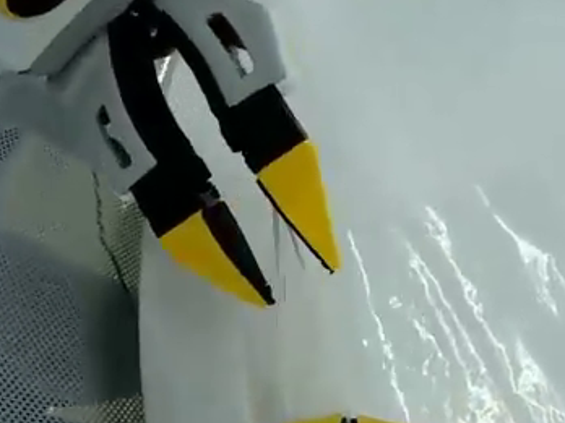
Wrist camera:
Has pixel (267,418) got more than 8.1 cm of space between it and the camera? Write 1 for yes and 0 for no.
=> 1
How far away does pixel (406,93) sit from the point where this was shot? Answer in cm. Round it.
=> 29
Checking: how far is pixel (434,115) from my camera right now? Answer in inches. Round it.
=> 11
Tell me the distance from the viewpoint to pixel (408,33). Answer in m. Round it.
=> 0.37
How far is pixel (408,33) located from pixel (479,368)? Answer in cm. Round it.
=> 39
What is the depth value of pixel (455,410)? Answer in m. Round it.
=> 0.14
